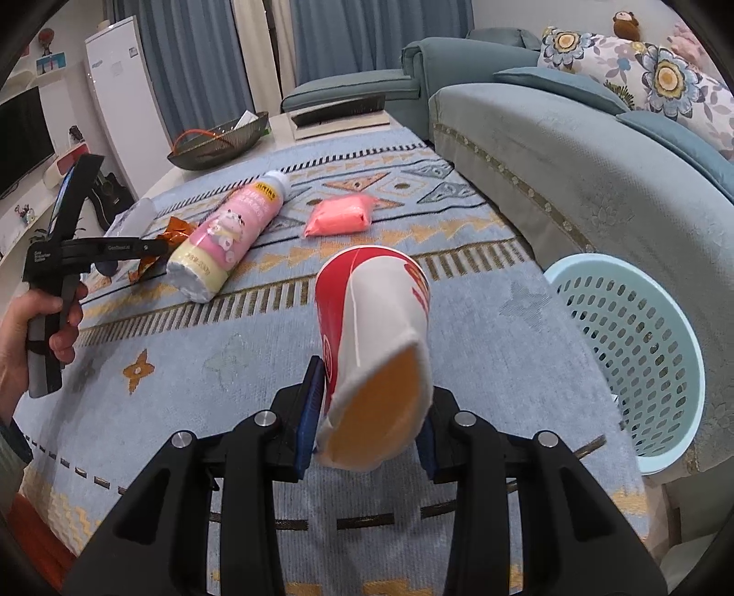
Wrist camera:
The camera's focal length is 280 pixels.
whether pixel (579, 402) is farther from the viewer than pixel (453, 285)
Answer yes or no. no
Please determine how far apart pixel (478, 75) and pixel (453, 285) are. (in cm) 135.6 cm
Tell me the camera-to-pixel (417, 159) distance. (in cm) 35.3 cm
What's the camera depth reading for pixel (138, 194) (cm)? 160.8 cm
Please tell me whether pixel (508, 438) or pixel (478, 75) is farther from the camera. pixel (478, 75)
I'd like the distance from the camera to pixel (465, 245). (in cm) 21.6 cm
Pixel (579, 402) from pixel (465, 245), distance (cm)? 14.6 cm
